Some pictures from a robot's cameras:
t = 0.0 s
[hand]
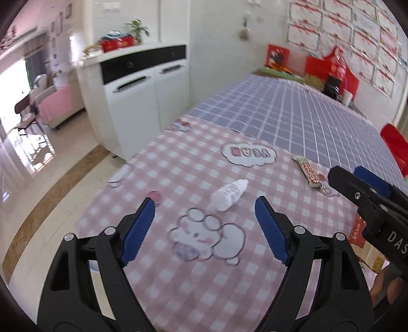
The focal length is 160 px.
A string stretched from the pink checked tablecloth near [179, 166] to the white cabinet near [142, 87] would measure 985 millimeters.
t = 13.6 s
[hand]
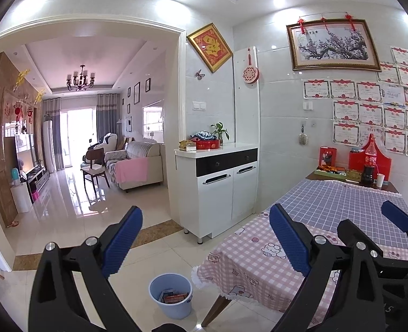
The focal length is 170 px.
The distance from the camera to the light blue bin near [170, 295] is 817 millimeters.
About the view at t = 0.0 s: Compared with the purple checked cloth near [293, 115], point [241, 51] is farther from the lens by 666 millimeters.
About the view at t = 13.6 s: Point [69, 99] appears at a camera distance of 3978 millimeters.
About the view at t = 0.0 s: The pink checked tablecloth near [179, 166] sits 232 millimeters from the camera.
